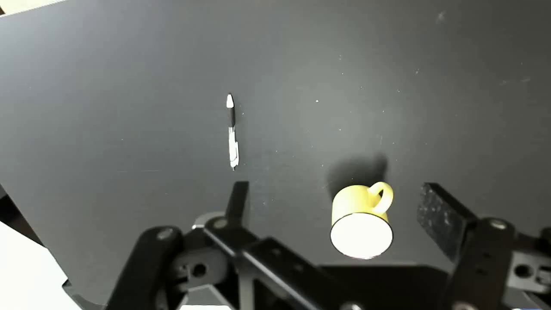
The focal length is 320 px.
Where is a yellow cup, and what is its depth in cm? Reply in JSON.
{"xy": [350, 202], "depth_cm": 50.1}
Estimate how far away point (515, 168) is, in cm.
48.8
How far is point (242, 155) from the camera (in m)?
0.55
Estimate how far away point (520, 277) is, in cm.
11.4
